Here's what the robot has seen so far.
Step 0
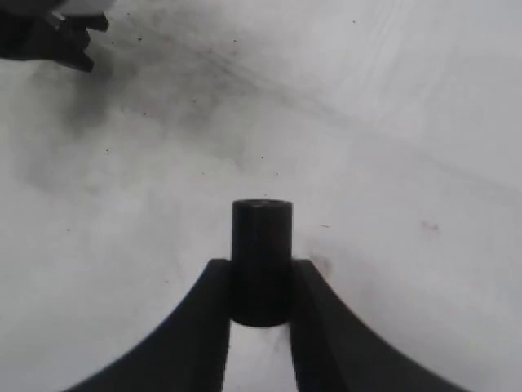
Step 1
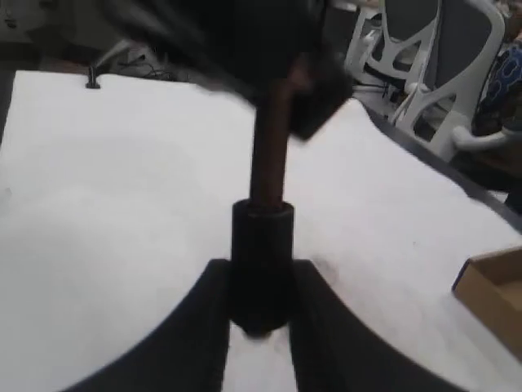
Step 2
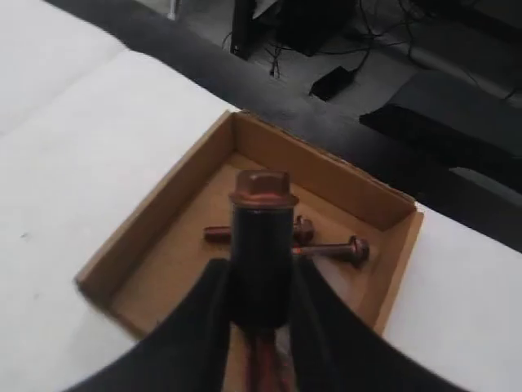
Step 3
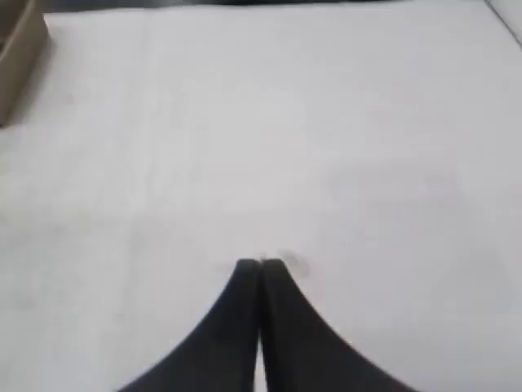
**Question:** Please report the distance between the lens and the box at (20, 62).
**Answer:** roughly 38.2 cm

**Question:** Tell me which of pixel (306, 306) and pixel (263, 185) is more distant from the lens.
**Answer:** pixel (263, 185)

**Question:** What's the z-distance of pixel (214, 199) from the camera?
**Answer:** roughly 31.6 cm

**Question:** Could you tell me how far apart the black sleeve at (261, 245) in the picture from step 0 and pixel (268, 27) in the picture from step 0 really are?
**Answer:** roughly 21.2 cm

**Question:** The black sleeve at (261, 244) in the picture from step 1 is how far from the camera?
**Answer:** roughly 10.8 cm

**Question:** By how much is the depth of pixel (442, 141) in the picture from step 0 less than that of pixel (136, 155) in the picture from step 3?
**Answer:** 6.7 cm

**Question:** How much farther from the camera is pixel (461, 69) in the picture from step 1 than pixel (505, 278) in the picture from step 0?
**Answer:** 118.2 cm

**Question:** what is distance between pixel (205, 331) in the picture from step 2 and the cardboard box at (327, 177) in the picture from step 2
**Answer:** roughly 22.7 cm

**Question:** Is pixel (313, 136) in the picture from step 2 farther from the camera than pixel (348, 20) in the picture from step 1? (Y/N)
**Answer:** N

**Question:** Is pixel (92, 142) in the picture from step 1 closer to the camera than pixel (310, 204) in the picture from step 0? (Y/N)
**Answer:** N

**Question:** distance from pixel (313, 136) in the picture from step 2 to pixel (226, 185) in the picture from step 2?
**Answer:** roughly 10.0 cm

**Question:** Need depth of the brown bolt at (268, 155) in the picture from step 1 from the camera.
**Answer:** roughly 10.9 cm

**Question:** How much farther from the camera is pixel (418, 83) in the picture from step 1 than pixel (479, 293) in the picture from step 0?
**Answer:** 145.1 cm

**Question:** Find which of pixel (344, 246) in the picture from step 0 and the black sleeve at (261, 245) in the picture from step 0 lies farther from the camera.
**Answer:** pixel (344, 246) in the picture from step 0

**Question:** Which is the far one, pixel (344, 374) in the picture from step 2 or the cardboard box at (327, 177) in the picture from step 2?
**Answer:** the cardboard box at (327, 177) in the picture from step 2

